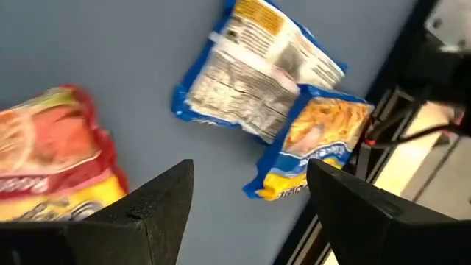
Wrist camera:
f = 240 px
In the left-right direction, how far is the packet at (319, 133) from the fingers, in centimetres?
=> right by 6.0 centimeters
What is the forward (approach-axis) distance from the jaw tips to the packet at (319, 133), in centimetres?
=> 8.9 centimeters
